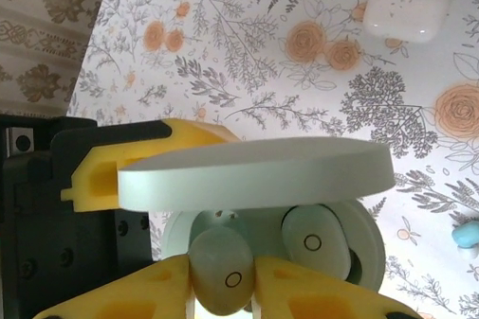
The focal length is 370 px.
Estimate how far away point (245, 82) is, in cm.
39.1
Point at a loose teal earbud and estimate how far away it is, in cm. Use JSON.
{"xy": [469, 234], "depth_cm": 25.2}
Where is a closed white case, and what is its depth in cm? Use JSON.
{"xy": [407, 8], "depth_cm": 28.0}
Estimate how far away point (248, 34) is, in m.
0.394
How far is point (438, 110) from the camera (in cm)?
28.0
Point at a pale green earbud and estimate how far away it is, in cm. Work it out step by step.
Location: (220, 270)
Edges: (217, 225), (228, 314)
Size in the image = sqrt((228 - 217)^2 + (314 - 225)^2) = 90 px
Real size ≈ 2.0 cm
Depth = focal length * real size / size in the image = 370 * 2.0 / 90 = 8.2 cm
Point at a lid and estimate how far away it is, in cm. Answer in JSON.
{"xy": [253, 175], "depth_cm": 6.3}
